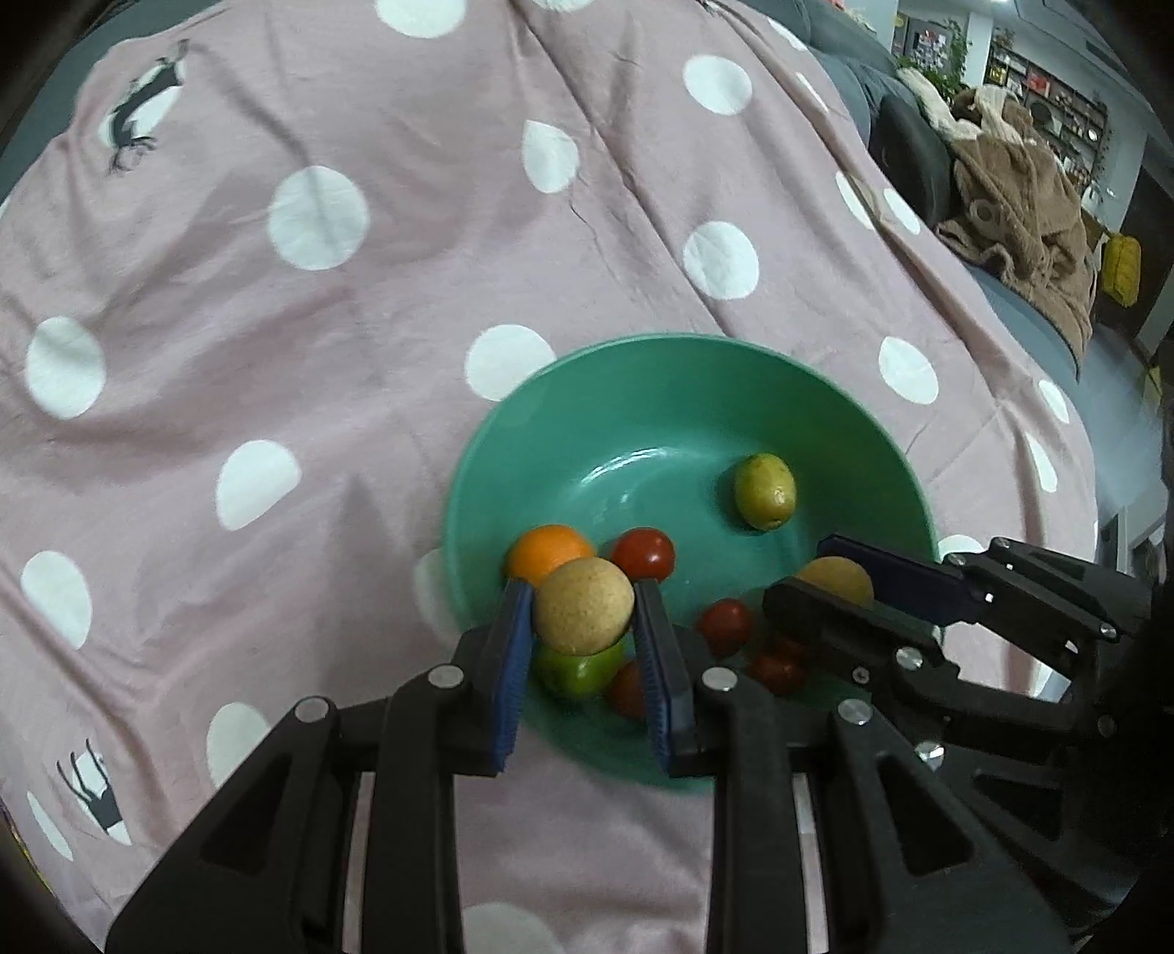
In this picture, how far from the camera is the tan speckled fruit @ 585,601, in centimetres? Roughly 10.6 centimetres from the viewpoint.
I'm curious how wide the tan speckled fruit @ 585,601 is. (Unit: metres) I'd say 0.025 metres.
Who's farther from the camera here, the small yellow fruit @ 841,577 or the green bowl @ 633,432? Farther: the green bowl
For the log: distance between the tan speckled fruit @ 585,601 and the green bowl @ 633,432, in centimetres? Somewhere around 16.1 centimetres.
